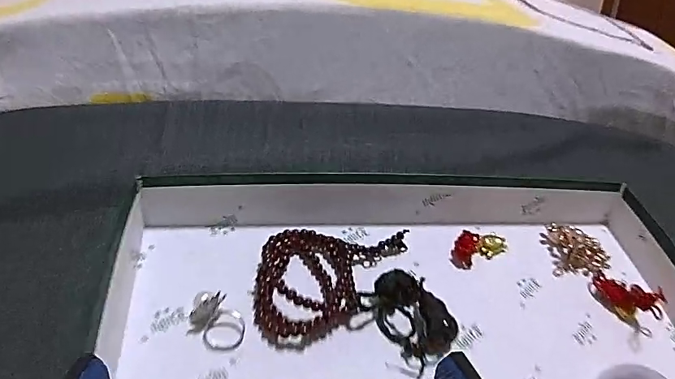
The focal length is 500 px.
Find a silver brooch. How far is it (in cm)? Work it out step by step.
Position in the image: (207, 317)
Edges: (193, 303), (242, 341)
Span in the image = sqrt((242 - 193)^2 + (341 - 303)^2) = 62 px
True span ≈ 2.9 cm
Distance = focal length * true span / span in the image = 500 * 2.9 / 62 = 23.4 cm
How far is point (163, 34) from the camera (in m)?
0.455
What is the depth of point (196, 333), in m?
0.233
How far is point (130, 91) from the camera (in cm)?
46.8
